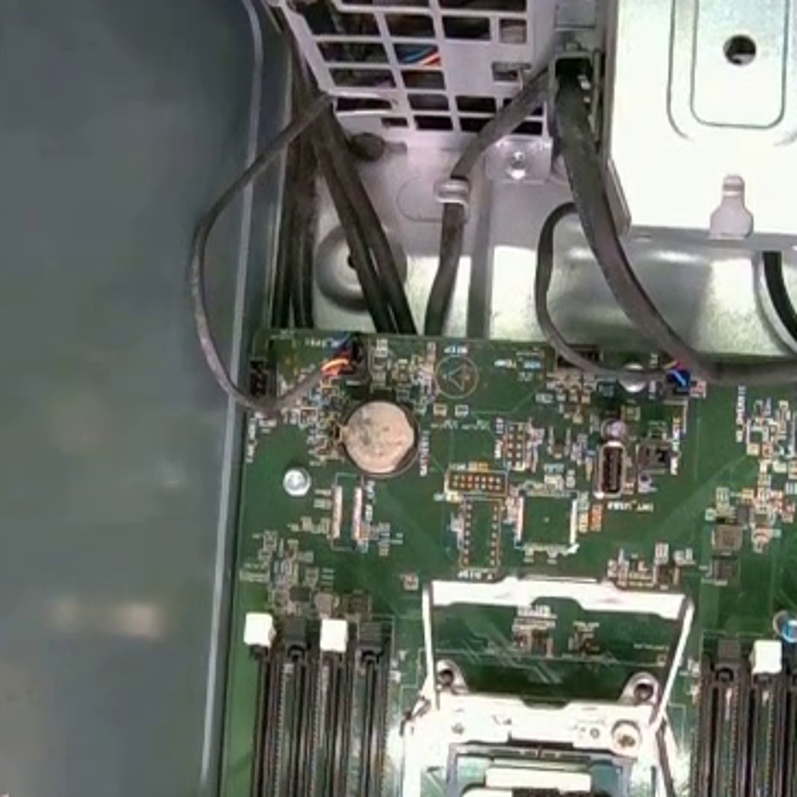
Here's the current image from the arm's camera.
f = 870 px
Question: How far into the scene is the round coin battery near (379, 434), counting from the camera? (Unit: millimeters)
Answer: Roughly 242 mm from the viewpoint.

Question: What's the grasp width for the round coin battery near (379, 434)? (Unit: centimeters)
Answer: About 1.9 cm.

